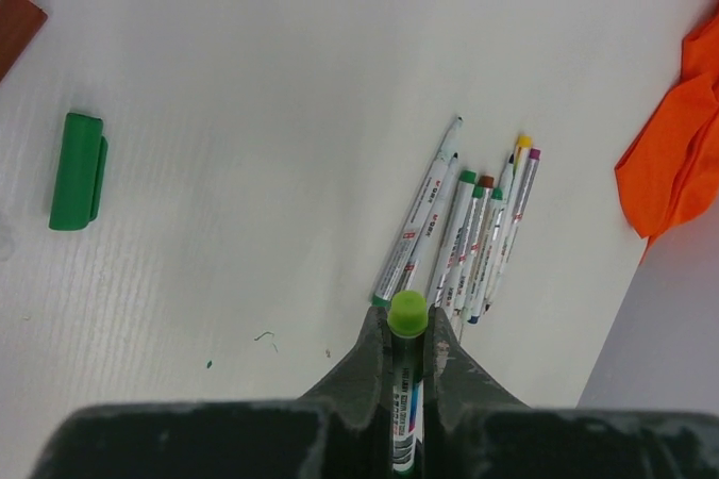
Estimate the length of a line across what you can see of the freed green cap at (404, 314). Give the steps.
Actual size ≈ 1.0 cm
Opposite edges: (388, 314), (427, 314)
Size in pixels = 427 - 388 = 39 px
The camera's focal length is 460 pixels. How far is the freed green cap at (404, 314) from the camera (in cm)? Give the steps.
Distance = focal length · actual size / size in pixels = 460 · 1.0 / 39 = 11.8 cm
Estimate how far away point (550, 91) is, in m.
0.341
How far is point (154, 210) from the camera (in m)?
0.191
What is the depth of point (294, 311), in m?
0.258
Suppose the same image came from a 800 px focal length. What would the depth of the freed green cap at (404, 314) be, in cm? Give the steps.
Distance = focal length · actual size / size in pixels = 800 · 1.0 / 39 = 20.5 cm
